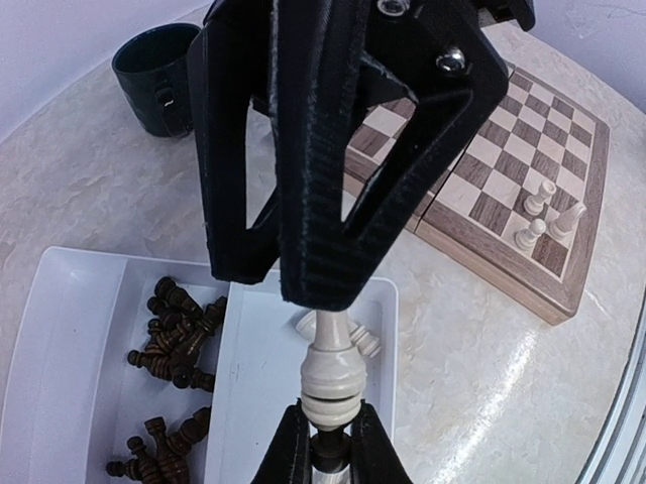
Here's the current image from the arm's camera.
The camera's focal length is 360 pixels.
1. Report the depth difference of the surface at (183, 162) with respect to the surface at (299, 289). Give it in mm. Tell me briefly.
237 millimetres, approximately.
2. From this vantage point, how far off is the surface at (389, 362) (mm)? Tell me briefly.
I'd say 204 millimetres.
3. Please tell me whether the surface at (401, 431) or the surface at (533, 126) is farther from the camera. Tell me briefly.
The surface at (533, 126) is further.
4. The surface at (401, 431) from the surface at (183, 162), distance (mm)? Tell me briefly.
Roughly 283 millimetres.
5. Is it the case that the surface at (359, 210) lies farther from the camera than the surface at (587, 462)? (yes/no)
No.
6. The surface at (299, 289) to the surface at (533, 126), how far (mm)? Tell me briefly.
Around 352 millimetres, point to point.
